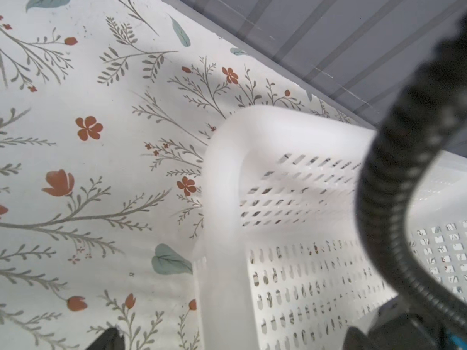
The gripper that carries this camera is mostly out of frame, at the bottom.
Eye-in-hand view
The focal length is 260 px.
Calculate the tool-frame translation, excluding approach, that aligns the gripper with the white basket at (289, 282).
4.9 cm right, then 7.4 cm down
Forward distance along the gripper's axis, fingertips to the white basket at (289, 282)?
10.2 cm
